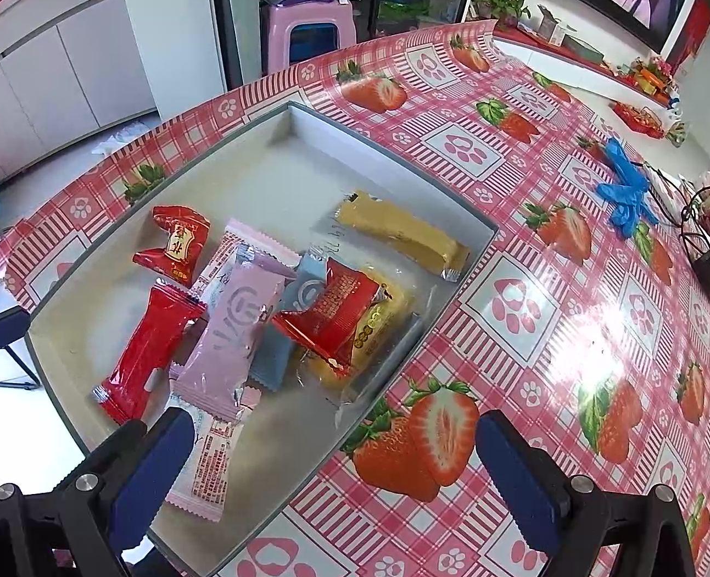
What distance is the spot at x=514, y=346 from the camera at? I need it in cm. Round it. 22 cm
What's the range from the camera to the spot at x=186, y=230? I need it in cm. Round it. 20 cm
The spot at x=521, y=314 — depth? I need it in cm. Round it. 23 cm
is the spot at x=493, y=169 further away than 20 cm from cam yes
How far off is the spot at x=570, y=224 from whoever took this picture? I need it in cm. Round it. 29 cm
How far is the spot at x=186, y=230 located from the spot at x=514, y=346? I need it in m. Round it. 0.24 m
